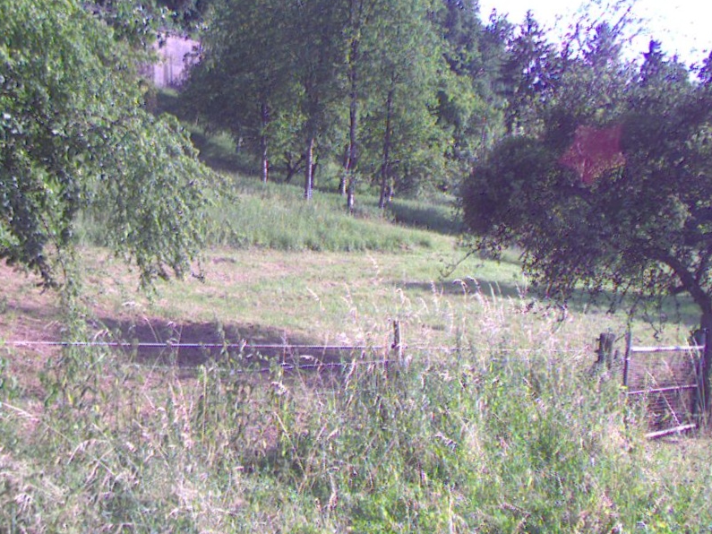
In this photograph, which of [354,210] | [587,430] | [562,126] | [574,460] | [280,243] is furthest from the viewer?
[354,210]

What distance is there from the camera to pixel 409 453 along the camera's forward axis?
6.88 m

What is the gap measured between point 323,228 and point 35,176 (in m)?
29.5

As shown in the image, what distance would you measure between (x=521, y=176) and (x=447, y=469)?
37.9 feet

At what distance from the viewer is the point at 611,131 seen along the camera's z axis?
17455mm

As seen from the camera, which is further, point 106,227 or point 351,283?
point 351,283

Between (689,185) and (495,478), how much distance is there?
11785 millimetres

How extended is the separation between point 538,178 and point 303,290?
9491 millimetres

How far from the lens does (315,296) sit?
83.4 ft

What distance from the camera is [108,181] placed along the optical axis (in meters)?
7.98

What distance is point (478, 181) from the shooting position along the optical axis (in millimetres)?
18107

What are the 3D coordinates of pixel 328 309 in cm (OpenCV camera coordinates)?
(-76, 106, 2326)

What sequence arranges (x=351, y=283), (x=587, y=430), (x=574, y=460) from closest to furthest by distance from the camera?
1. (x=574, y=460)
2. (x=587, y=430)
3. (x=351, y=283)

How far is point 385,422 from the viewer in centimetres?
638

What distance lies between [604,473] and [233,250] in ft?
87.7

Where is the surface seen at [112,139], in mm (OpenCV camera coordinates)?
(-2282, -1170, 8204)

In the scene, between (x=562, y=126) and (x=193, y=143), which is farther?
(x=562, y=126)

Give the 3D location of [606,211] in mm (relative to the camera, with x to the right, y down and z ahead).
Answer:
(4301, -897, 17087)

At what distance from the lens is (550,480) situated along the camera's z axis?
7062mm

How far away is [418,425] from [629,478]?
141cm

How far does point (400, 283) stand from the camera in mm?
30275

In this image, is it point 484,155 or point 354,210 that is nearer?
point 484,155

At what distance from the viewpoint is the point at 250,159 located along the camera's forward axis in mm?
75327
